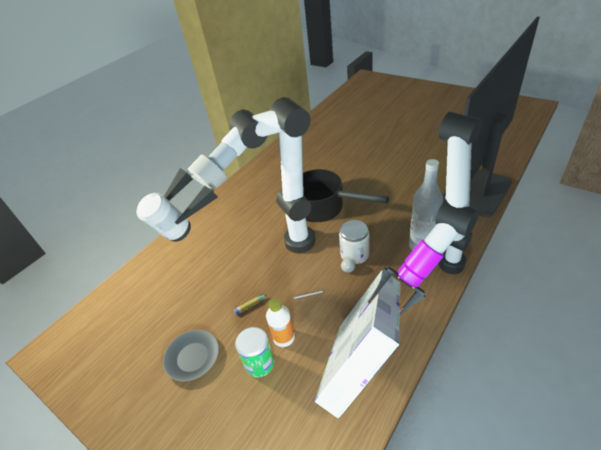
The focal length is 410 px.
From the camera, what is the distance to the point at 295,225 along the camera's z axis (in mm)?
1206

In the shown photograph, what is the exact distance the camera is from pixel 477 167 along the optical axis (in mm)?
1230

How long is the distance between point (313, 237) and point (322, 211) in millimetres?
105

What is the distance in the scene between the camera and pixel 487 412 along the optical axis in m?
1.574

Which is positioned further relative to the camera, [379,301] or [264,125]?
[264,125]

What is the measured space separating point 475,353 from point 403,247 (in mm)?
832

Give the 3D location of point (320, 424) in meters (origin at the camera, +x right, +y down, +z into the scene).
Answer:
(0.043, 0.436, 0.891)

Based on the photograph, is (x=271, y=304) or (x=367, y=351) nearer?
(x=367, y=351)

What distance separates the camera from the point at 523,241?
2162mm

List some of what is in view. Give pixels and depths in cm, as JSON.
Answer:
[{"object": "marker", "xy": [249, 304], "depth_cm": 112.6}, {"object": "jar", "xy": [354, 241], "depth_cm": 113.7}, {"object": "bottle", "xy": [425, 205], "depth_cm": 107.8}]

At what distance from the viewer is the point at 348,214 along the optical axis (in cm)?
136.7

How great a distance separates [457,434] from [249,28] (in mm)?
2079

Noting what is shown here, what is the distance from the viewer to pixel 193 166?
3.260ft

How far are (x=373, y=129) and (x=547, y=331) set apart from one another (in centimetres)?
115.9

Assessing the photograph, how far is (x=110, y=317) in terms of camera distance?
1170 mm

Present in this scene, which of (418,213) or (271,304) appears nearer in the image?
(271,304)

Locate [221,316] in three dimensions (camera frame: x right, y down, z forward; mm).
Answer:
(-219, 252, 1129)

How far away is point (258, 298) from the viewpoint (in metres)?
1.138
